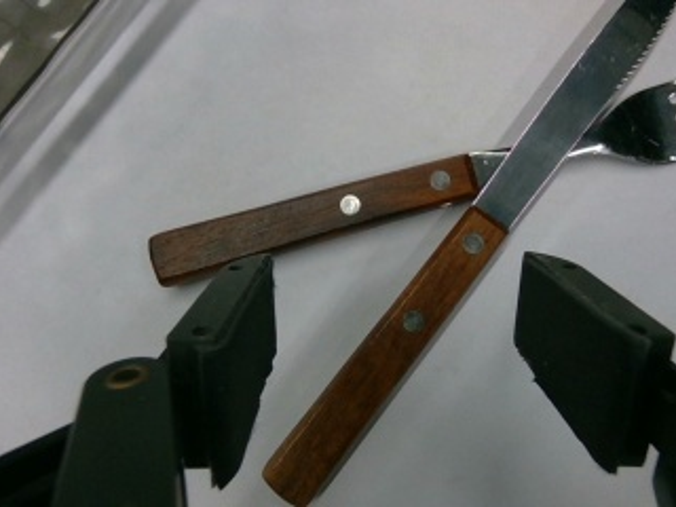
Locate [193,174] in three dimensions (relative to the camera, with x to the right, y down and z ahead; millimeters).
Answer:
(-46, -25, 148)

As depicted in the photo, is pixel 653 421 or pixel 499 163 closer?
pixel 653 421

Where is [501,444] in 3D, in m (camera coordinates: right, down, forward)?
(0.048, 0.056, 0.130)

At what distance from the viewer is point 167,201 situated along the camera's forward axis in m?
0.147

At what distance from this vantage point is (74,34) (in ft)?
0.504

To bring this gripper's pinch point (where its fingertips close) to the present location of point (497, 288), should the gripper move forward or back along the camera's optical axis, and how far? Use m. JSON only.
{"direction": "forward", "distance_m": 0.022}

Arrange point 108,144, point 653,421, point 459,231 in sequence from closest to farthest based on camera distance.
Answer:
point 653,421 < point 459,231 < point 108,144

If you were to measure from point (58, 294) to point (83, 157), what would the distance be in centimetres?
4.5

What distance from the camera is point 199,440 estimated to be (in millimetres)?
69

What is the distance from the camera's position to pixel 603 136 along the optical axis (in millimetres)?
134

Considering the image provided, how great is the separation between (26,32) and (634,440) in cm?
18.2

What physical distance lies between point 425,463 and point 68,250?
0.420 ft

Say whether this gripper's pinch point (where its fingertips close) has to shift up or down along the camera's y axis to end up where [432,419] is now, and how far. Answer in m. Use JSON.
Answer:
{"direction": "down", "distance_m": 0.041}

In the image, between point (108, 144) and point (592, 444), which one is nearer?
point (592, 444)

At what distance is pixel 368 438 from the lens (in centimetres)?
13.4

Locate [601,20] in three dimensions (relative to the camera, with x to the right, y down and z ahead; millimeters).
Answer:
(83, -74, 140)

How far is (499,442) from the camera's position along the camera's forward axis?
0.131 metres

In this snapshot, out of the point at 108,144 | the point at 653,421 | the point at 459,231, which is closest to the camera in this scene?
the point at 653,421

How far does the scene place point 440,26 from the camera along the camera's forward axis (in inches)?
5.69

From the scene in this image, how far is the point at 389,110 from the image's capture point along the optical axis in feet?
0.471

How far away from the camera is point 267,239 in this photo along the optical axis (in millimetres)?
135

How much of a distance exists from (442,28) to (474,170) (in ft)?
0.162

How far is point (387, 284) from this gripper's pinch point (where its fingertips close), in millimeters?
25

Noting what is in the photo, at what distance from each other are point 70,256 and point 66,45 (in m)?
0.069

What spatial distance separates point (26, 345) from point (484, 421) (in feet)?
0.467

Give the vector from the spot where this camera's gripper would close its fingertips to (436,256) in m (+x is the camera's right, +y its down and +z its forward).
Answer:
(0.013, -0.007, 0.017)

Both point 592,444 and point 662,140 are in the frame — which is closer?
point 592,444
